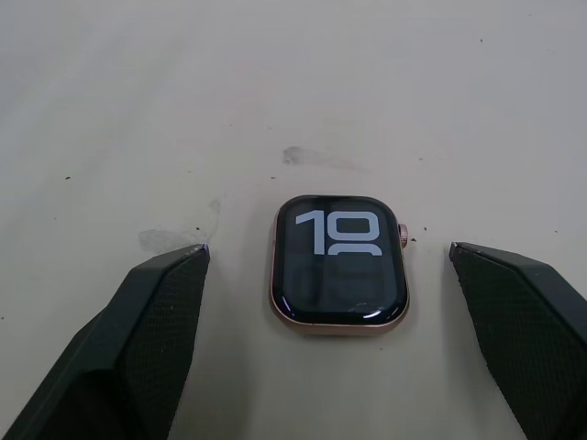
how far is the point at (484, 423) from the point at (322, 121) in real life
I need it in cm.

10.8 centimetres.

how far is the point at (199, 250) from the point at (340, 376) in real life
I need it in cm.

4.9 centimetres.

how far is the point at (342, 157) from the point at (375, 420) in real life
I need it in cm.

8.3 centimetres.

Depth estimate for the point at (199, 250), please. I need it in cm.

9.7 centimetres.

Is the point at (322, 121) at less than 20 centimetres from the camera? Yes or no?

Yes.

